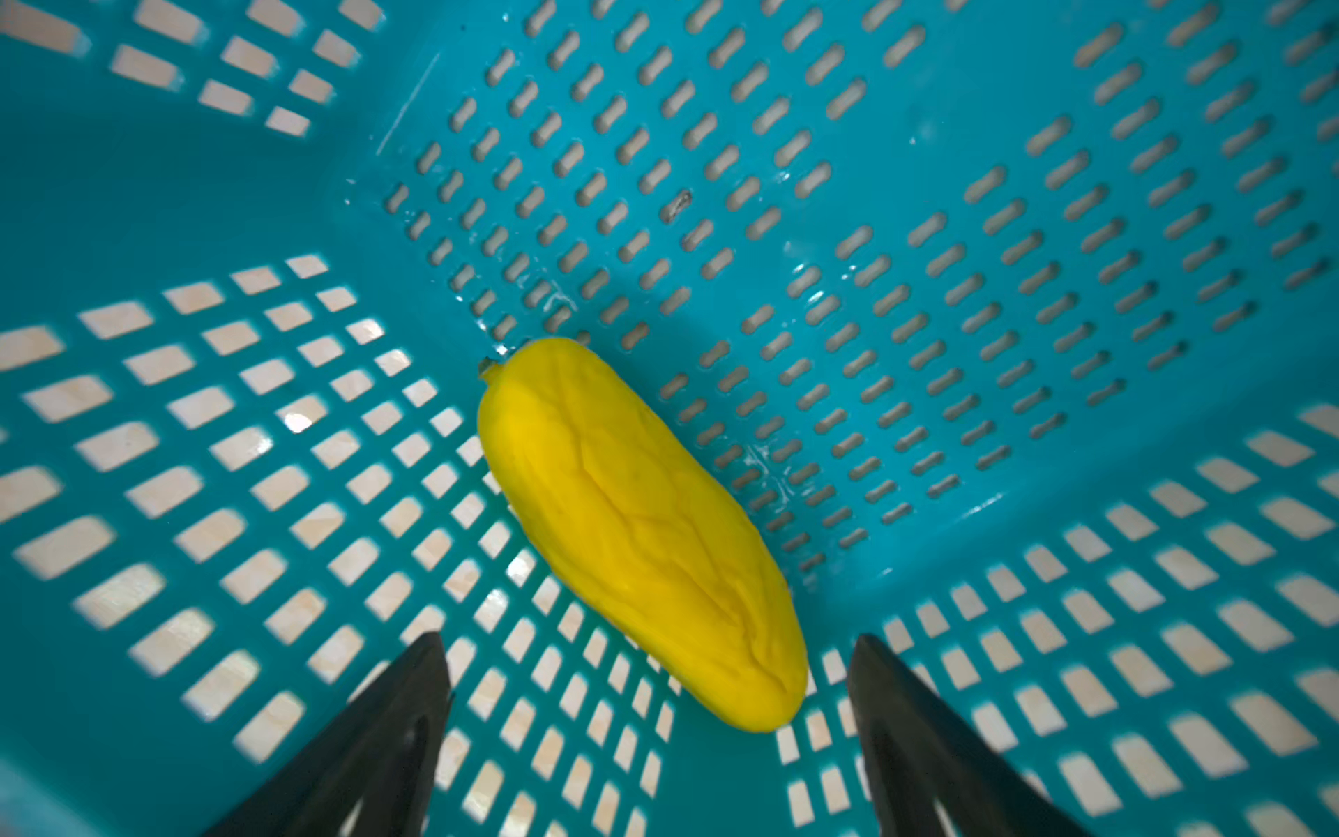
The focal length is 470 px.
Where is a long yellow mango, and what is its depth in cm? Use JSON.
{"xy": [637, 536], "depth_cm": 10.4}
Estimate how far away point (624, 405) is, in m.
0.12
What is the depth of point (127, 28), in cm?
8.6
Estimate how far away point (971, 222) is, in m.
0.12
